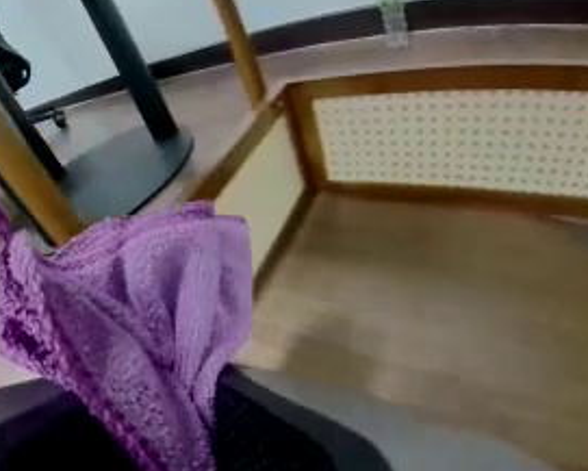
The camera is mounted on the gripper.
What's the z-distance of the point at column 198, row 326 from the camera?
The camera sees the point at column 198, row 326 at a depth of 89 mm.
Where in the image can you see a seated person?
I can't see the seated person here.
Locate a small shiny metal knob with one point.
This image doesn't seem to have a small shiny metal knob in it.
